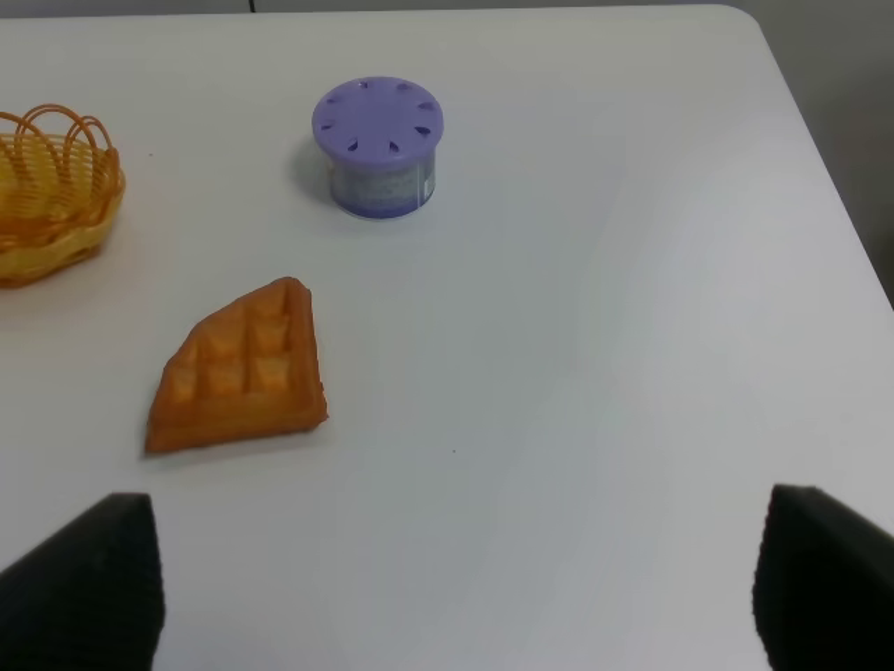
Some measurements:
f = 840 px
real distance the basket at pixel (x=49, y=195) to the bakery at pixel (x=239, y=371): 8 in
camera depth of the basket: 20 in
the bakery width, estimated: 3 in
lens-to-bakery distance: 16 in
